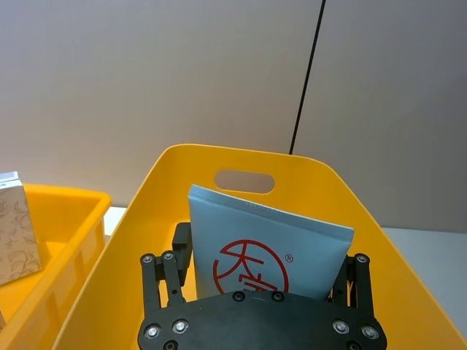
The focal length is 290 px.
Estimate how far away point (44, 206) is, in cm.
31.4
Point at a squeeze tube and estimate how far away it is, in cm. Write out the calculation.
Location: (271, 237)
Edge pixels: (192, 240), (335, 279)
Span in the image = sqrt((335 - 192)^2 + (279 - 240)^2) = 148 px
Real span ≈ 7.2 cm
Depth = focal length * real span / span in the image = 290 * 7.2 / 148 = 14.1 cm
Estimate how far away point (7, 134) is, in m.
0.370
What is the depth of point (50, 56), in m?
0.330
